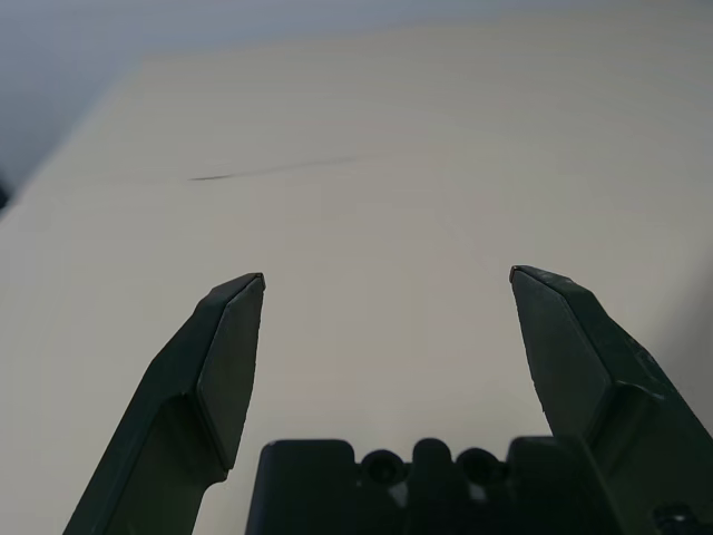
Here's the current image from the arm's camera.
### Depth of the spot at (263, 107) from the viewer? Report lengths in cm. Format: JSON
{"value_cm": 61.9}

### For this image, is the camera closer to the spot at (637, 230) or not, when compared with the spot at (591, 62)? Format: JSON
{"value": true}

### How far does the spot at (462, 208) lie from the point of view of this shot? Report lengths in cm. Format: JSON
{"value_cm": 39.6}

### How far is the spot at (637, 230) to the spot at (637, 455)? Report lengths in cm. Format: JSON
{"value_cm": 34.2}

